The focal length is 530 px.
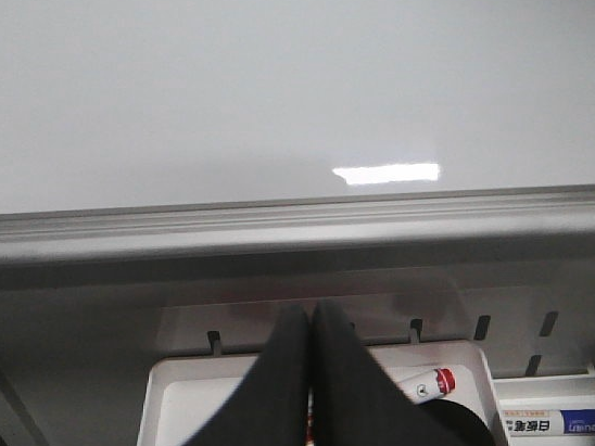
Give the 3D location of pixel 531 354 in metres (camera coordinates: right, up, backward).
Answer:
(0.148, -0.083, -0.338)

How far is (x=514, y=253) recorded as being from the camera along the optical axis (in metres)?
0.215

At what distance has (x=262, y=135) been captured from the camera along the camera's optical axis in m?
0.209

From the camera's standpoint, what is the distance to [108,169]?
0.211m

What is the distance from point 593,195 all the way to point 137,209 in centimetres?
17.8

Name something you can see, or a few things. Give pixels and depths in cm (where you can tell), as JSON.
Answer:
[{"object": "boxed marker", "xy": [553, 422], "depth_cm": 33.6}, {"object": "board", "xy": [287, 69]}, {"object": "red-capped marker", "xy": [432, 383], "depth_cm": 31.7}, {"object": "white tray", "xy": [167, 394], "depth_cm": 32.3}]

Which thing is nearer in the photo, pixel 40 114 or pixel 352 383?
pixel 352 383

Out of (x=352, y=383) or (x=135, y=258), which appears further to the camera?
(x=135, y=258)

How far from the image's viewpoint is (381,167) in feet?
0.686

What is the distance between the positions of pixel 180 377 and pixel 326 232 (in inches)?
6.75

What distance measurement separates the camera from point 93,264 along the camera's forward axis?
21.2cm

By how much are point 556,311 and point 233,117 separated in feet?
0.728

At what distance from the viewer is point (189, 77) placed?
20.9cm

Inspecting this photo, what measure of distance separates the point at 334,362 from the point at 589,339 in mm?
301

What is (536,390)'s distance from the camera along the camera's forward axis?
35.0cm

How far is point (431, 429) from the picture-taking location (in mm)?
70

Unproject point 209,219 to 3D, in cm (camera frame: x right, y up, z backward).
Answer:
(-3.5, 0.1, -21.0)
